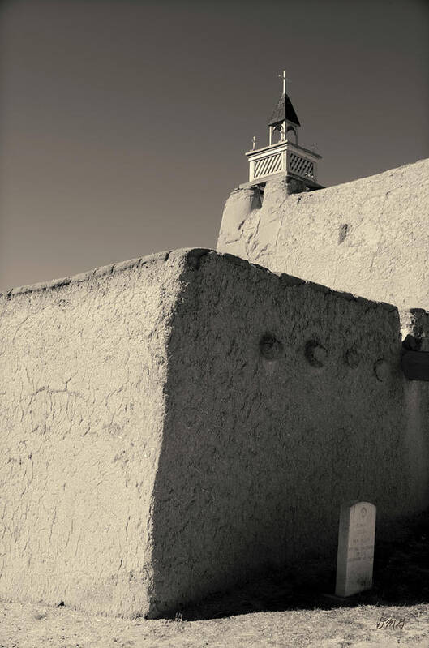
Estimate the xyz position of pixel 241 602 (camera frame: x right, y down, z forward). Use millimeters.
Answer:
(179, 1869, 4148)

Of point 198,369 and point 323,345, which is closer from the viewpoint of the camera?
point 198,369

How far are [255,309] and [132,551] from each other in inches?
75.3

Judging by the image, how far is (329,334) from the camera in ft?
17.7

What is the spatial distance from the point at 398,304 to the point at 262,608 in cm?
439

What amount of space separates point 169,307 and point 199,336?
0.31 m

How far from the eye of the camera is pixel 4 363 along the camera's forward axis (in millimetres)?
5277

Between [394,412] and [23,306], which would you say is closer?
[23,306]

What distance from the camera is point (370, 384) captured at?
591 centimetres

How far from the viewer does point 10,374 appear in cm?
520

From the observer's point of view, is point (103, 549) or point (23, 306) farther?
point (23, 306)

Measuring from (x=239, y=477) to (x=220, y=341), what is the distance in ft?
3.27

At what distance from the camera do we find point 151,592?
3.85 metres

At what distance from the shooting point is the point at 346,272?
804 cm

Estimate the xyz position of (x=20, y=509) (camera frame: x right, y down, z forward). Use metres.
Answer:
(-1.51, 1.45, 4.83)

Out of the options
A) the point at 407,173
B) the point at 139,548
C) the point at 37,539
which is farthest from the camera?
the point at 407,173

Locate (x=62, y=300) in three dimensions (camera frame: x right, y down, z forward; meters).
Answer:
(-1.21, -0.19, 4.93)

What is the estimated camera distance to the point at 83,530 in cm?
434

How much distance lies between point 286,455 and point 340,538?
2.45ft

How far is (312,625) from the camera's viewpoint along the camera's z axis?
3.81 m

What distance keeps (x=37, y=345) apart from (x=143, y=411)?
1.38 meters

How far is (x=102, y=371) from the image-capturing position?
14.7ft

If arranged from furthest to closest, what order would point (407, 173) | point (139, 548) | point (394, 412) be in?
point (407, 173) → point (394, 412) → point (139, 548)
